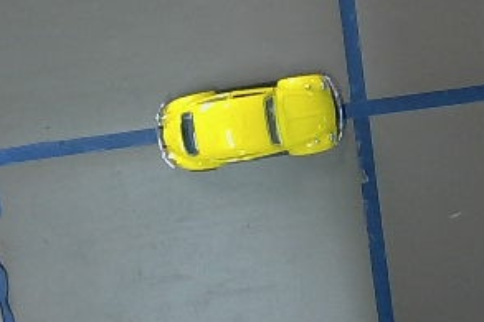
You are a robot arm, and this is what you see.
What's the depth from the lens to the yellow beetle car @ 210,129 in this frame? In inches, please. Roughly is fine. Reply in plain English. Looks like 17 inches.
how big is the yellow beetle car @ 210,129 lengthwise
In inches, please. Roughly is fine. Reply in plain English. close to 4 inches
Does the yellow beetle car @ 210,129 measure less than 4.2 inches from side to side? yep
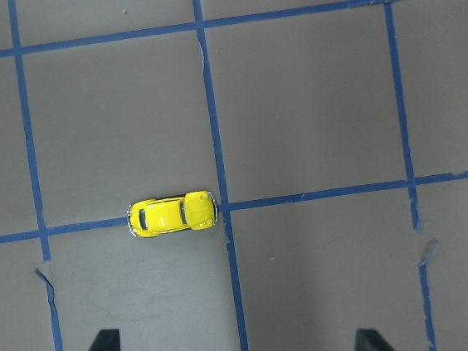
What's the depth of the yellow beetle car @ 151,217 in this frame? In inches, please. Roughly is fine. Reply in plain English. Looks like 18 inches.
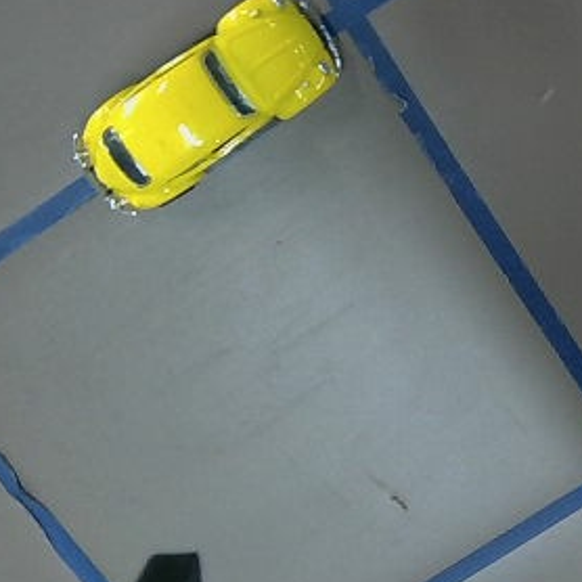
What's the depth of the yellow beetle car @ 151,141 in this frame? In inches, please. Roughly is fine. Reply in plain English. Looks like 14 inches.
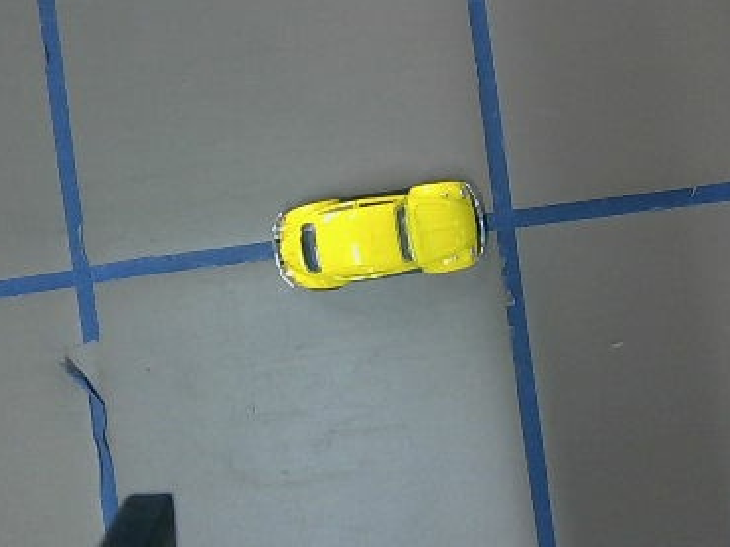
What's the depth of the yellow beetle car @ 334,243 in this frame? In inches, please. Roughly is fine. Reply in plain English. Looks like 19 inches.
